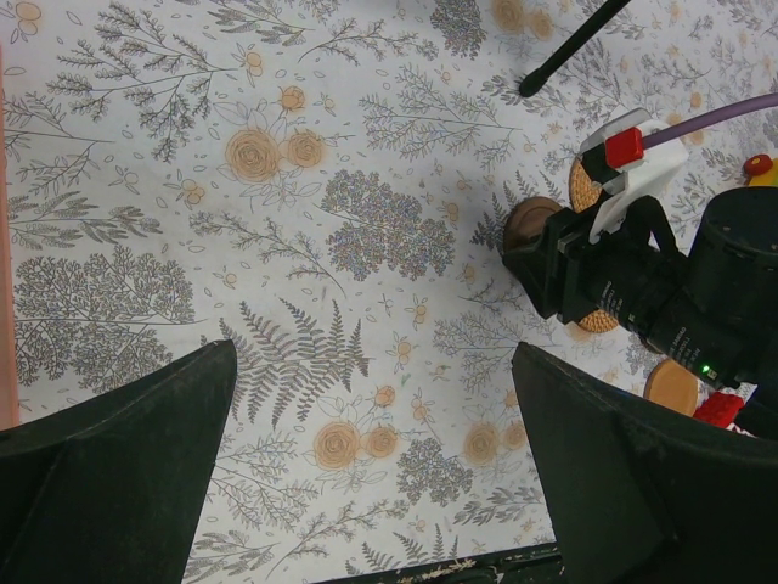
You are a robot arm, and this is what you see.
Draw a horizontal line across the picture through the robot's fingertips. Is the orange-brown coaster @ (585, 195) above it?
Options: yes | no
yes
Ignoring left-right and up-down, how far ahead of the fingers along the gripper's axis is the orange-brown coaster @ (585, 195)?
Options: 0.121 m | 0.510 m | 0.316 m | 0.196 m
0.316 m
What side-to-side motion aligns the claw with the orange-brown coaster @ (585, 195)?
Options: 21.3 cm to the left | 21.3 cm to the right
21.3 cm to the right
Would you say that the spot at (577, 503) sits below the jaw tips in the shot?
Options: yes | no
yes
